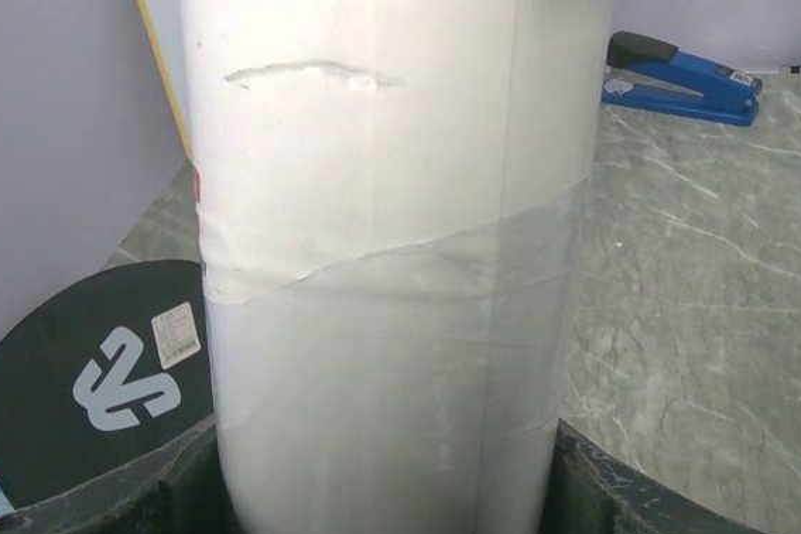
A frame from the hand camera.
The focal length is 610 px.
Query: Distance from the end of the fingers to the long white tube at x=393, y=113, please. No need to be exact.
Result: approx. 9 cm
